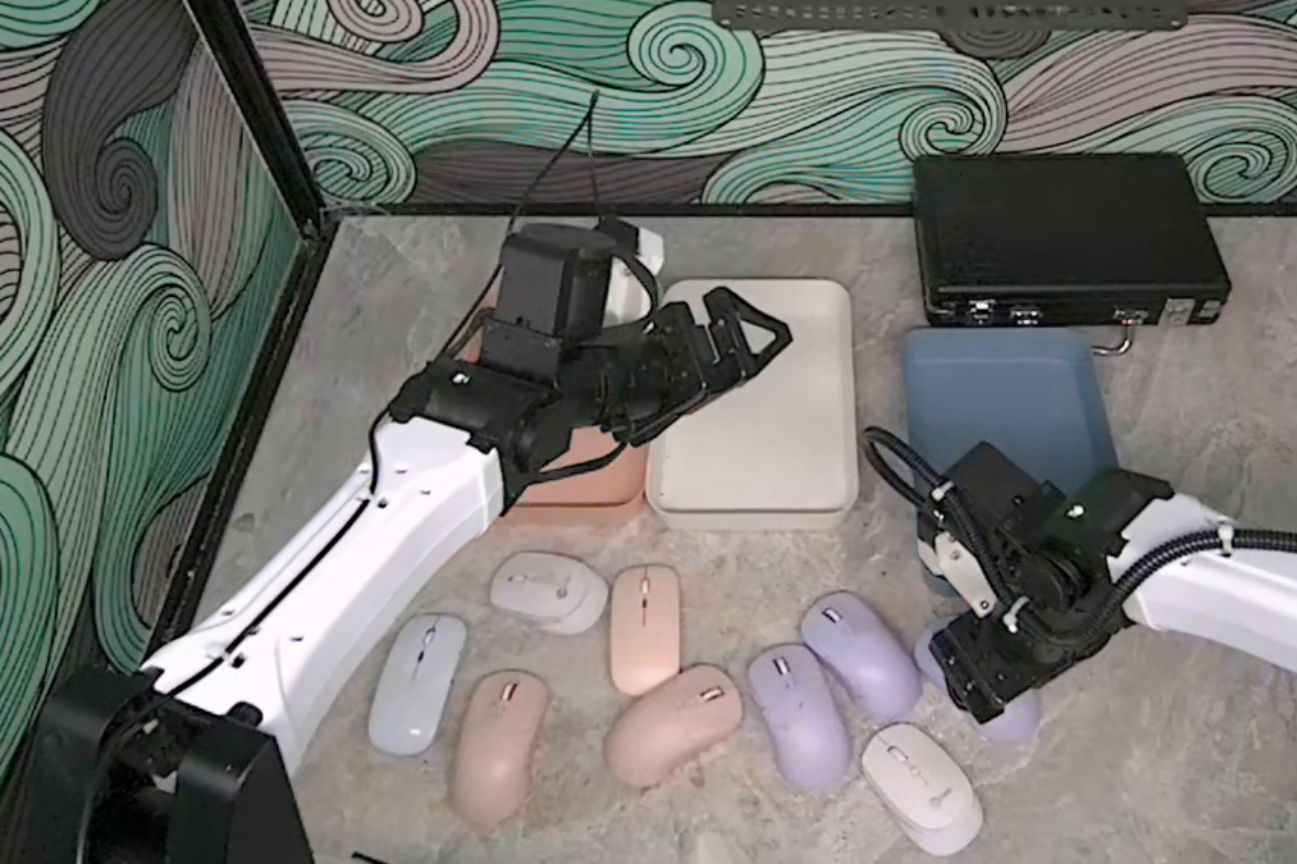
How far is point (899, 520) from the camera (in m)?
0.99
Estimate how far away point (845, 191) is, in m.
1.28
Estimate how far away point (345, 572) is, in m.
0.49
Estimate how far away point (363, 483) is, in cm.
53.1
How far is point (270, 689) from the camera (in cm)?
44.0
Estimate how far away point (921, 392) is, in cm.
107.1
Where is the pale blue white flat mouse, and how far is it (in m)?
(406, 710), 0.869 m
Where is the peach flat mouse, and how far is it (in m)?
(645, 599), 0.918 m
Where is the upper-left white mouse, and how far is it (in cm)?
(564, 593), 91.1 cm
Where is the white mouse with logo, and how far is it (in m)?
(915, 779), 0.821 m
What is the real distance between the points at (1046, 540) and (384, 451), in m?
0.36
